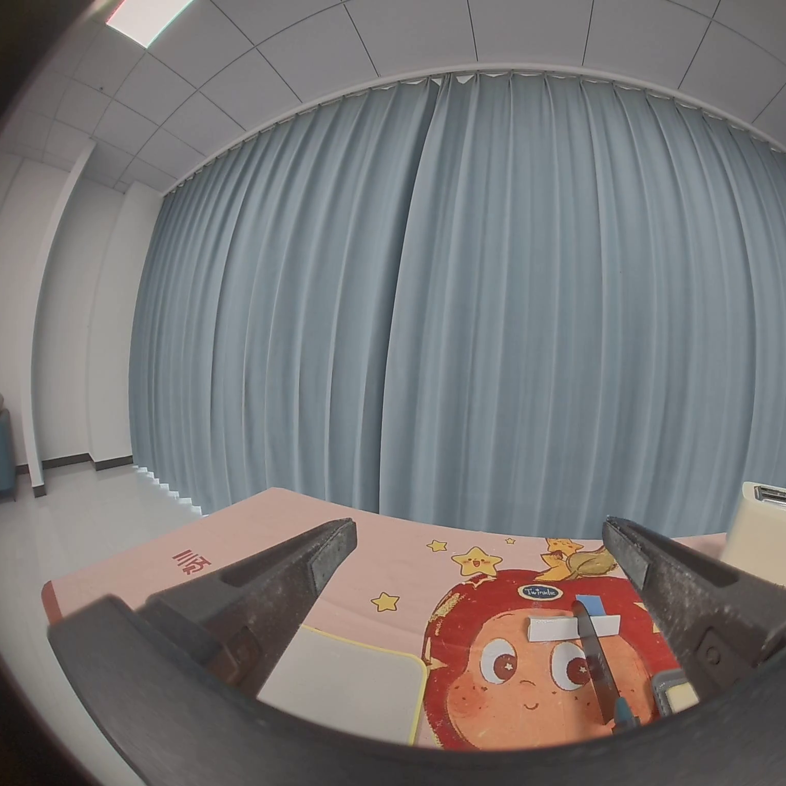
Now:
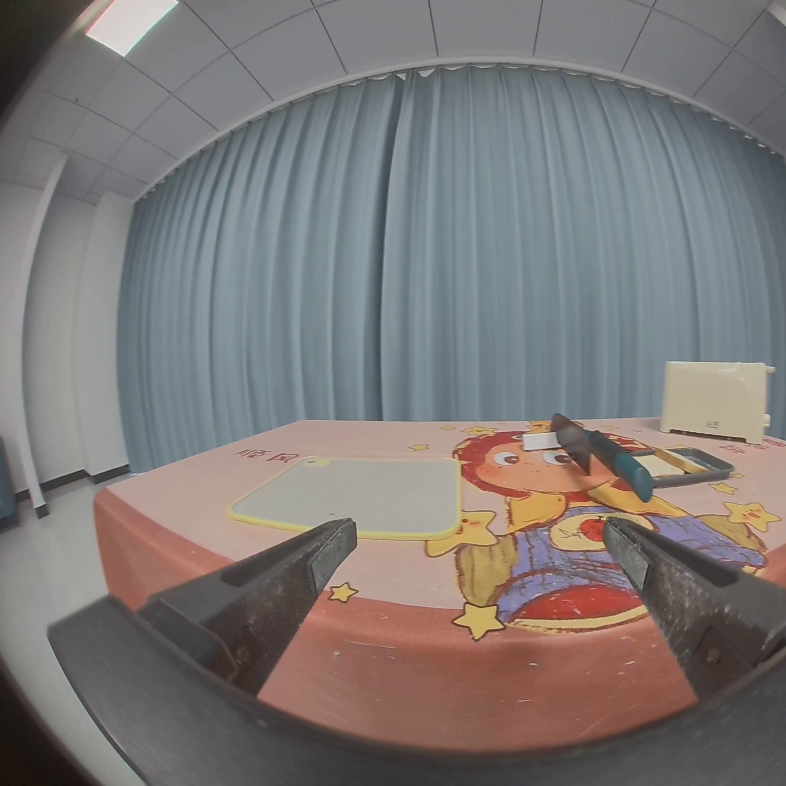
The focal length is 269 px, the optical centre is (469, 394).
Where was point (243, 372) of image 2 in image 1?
[242, 391]
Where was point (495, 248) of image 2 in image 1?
[529, 282]
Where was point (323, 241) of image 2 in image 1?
[334, 257]
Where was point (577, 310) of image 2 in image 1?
[620, 366]
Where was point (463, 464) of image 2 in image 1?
[432, 665]
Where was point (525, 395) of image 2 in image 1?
[548, 462]
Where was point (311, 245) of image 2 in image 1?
[321, 261]
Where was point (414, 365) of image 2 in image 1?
[421, 413]
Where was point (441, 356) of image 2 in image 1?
[453, 405]
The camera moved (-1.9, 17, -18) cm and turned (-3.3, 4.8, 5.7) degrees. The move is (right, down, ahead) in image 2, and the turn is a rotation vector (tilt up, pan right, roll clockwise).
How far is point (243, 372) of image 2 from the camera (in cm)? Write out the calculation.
Same point in image 1: (242, 391)
Lens distortion: too large to triangulate
Estimated depth: about 124.6 cm
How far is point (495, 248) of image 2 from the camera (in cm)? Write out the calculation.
Same point in image 1: (529, 282)
Lens distortion: too large to triangulate
Estimated depth: about 114.2 cm
